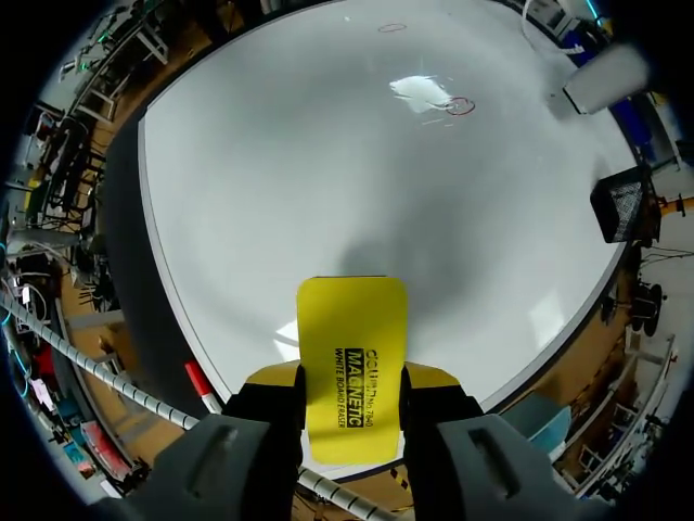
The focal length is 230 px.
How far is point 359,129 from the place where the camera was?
0.172 m

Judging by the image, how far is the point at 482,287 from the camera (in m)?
0.166

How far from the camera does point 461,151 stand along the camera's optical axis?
0.168 meters

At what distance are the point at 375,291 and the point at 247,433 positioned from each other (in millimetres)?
70

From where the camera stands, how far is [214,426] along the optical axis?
4.5cm

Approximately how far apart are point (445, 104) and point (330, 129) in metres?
0.116

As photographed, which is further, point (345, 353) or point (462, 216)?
point (462, 216)

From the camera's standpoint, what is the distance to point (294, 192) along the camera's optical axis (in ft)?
0.568

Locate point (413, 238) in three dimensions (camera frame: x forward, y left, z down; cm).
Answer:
(16.9, -4.6, -2.1)

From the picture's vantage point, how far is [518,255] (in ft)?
0.540

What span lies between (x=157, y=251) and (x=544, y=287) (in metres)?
0.397

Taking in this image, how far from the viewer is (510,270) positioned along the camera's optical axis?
0.165 meters

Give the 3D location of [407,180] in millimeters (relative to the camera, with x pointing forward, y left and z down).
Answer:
(169, -43, -68)

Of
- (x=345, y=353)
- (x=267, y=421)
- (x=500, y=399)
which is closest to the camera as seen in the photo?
(x=267, y=421)

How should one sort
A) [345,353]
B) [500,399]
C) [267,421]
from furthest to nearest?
[500,399]
[345,353]
[267,421]

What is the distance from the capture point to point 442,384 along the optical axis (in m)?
0.076

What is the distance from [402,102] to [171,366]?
36.7 cm

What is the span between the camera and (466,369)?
0.165 m

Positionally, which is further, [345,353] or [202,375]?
[202,375]

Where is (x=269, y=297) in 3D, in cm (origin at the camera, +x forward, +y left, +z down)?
(17.2, 6.6, 2.5)

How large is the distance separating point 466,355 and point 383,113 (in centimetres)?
22.3

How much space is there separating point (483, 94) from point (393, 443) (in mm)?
310

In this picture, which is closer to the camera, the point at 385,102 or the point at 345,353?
the point at 345,353
